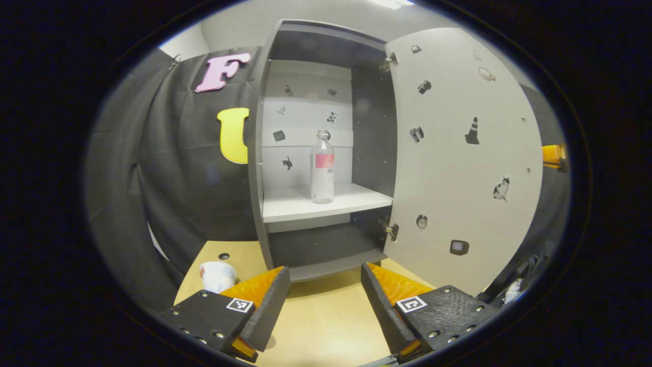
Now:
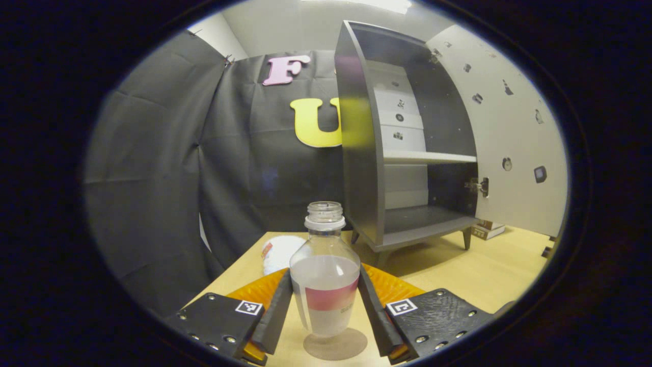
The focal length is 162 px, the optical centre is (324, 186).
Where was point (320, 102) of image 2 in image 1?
[247, 112]
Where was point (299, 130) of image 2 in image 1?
[224, 145]
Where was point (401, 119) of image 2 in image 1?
[326, 137]
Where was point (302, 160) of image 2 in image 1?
[227, 177]
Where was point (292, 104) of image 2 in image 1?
[219, 115]
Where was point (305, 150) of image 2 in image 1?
[229, 167]
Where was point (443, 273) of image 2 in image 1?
[344, 296]
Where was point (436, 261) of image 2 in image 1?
[342, 283]
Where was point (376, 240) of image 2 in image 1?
hidden
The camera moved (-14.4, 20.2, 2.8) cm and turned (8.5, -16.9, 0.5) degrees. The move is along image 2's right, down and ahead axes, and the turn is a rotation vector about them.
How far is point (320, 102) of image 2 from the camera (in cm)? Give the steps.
In image 1: (247, 112)
Lens distortion: too large to triangulate
Estimated depth ≈ 75.5 cm
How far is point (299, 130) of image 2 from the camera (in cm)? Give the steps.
In image 1: (224, 145)
Lens distortion: too large to triangulate
Estimated depth ≈ 74.3 cm
